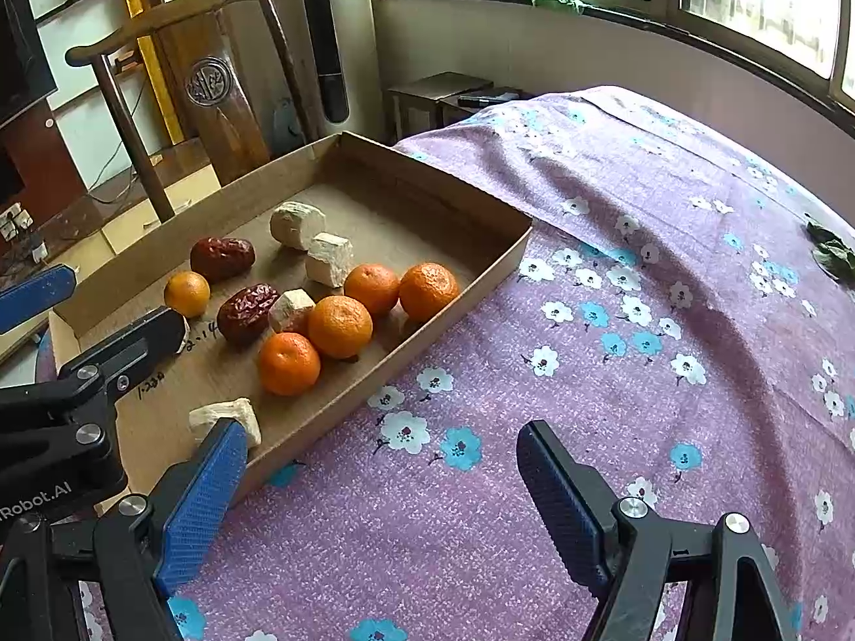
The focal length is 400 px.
Operator: Width across the orange at (337, 324), please.
Robot: 3.4 cm
Operator: farther from camera: the orange at (337, 324) or the shallow cardboard tray?
Robot: The shallow cardboard tray
Operator: How much distance lies between the cloth at (668, 321) and the shallow cardboard tray at (403, 211), point to point?
Robot: 22.0 cm
Operator: camera to the cloth at (668, 321) distance pls
Robot: 22.7 cm
